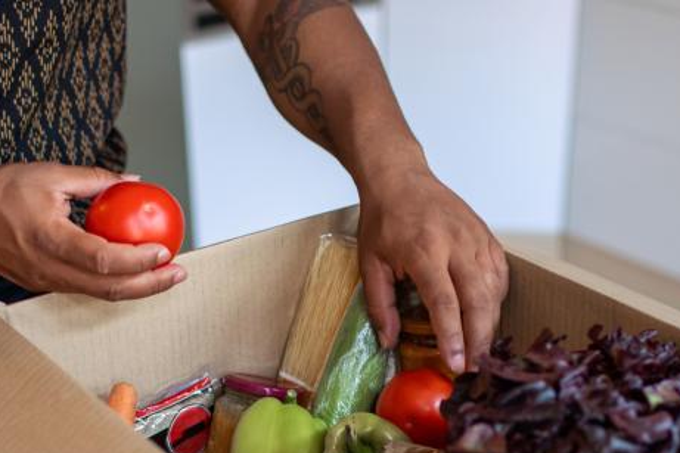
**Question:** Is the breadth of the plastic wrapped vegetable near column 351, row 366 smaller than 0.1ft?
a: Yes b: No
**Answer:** b

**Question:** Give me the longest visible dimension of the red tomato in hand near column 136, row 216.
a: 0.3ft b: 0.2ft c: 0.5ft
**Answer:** b

